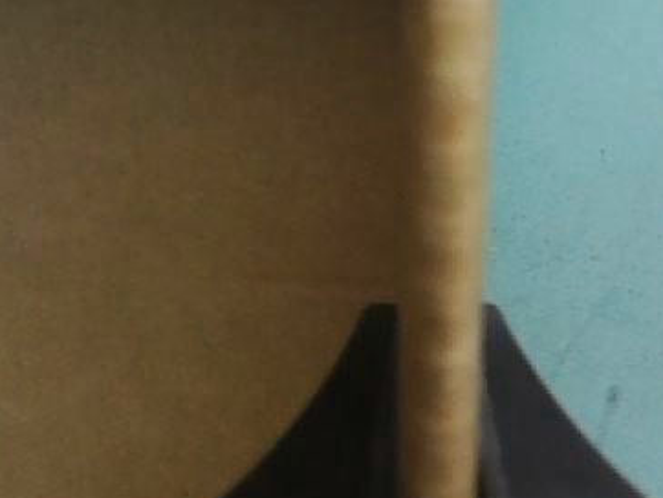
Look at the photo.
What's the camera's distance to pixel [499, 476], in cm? about 8.0 centimeters
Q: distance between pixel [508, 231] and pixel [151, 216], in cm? about 37.6 centimeters
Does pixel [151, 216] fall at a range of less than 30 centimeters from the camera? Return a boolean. true
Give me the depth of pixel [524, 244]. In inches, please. about 20.2 inches
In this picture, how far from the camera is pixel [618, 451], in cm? about 46.2 centimeters
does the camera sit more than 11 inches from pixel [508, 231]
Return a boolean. true
